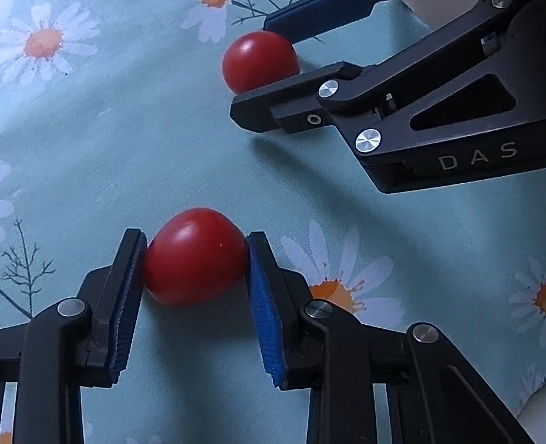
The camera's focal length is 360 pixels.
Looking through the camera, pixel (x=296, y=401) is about 12.3 cm away.
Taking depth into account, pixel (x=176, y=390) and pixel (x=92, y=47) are 15.5 cm apart.
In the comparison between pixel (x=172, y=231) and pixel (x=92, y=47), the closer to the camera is pixel (x=172, y=231).
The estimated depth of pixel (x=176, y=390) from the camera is 11.4 cm.
